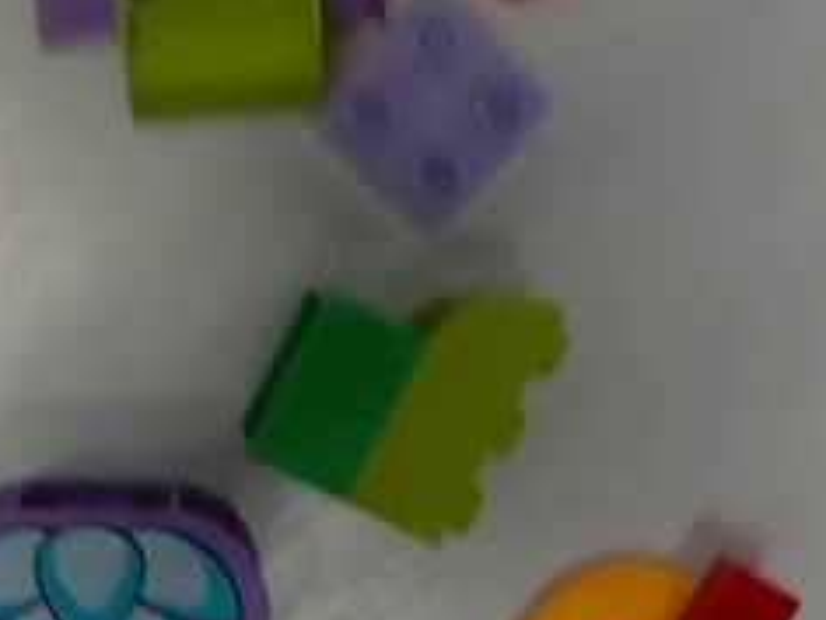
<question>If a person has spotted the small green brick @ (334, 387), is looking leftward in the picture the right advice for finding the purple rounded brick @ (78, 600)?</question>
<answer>Yes.</answer>
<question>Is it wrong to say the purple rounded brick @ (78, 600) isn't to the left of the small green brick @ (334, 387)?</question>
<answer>Yes.</answer>
